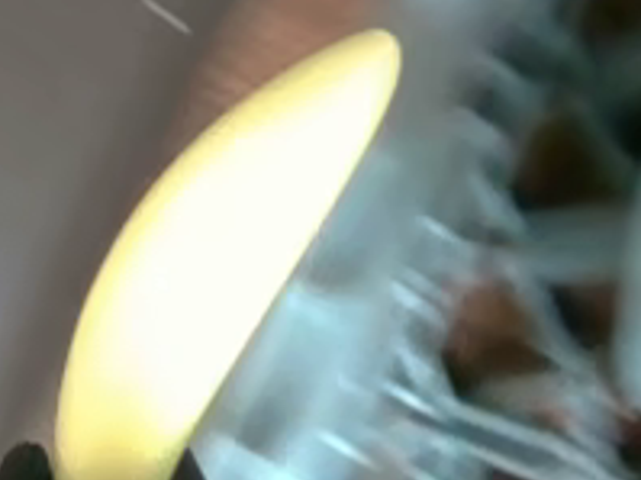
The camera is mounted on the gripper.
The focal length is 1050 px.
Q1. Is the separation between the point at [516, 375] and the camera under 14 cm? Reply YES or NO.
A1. NO

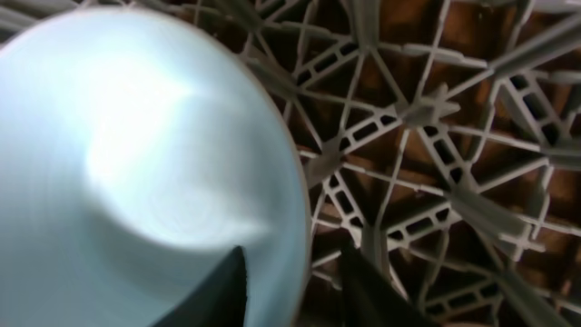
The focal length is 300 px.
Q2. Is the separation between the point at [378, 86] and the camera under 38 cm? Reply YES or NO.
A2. YES

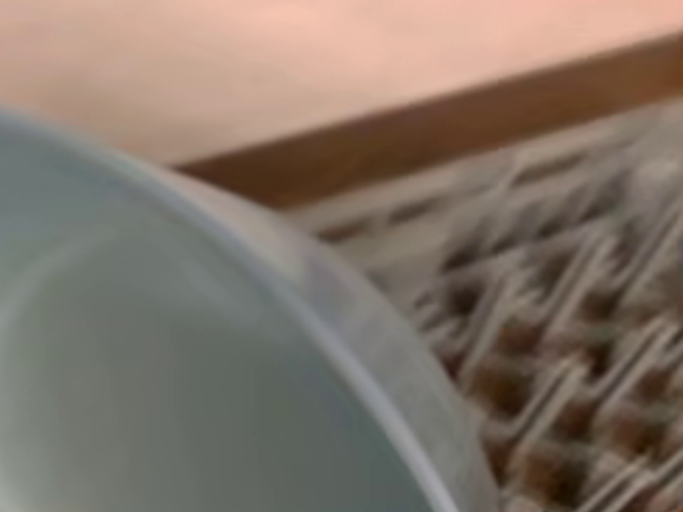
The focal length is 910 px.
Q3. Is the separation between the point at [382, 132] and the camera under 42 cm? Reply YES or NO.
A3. NO

